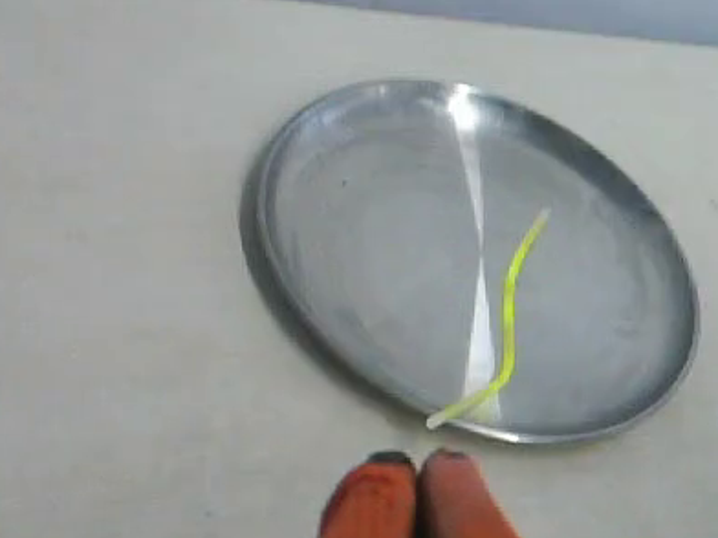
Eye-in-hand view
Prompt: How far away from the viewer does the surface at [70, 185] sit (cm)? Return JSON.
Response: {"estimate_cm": 45.5}

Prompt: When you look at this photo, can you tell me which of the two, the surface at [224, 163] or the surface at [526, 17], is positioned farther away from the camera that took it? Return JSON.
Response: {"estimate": "surface at [526, 17]"}

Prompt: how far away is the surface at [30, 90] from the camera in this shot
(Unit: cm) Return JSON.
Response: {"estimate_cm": 48.8}

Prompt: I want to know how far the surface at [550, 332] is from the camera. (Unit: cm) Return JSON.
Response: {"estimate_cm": 47.7}

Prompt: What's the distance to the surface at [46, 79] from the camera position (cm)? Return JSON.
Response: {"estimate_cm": 49.7}

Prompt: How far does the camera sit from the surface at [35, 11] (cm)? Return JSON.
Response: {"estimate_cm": 52.8}

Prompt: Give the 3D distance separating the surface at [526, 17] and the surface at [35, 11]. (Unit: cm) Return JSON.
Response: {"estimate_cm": 44.1}

